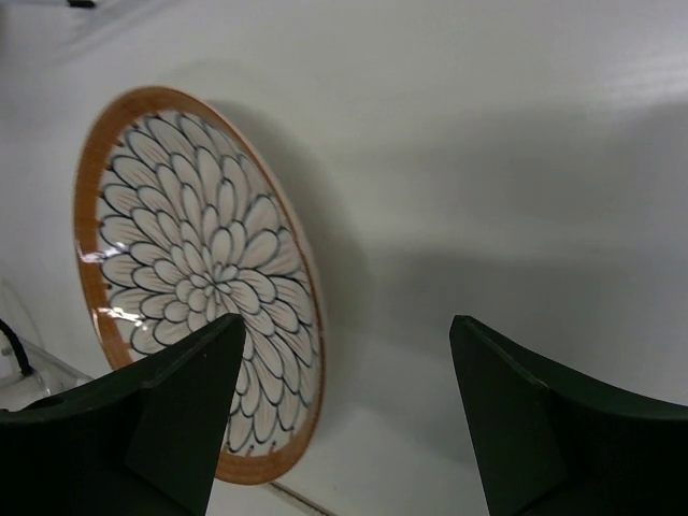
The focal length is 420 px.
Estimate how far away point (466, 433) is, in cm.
17.1
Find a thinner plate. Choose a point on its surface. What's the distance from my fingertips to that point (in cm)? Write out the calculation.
Where the fingertips would meet: pixel (343, 324), depth ≈ 14.9 cm
Thinner plate: pixel (189, 233), depth ≈ 24.4 cm
Ahead = object depth - fingertip depth = 24.4 - 14.9 = 9.5 cm
Right of the fingertips ≈ -9.1 cm
Down from the fingertips ≈ -3.9 cm
Distance = sqrt(ahead^2 + right^2 + down^2) = sqrt(9.5^2 + (-9.1)^2 + (-3.9)^2) = 13.7 cm
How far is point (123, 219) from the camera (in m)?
0.261
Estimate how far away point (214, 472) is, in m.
0.117
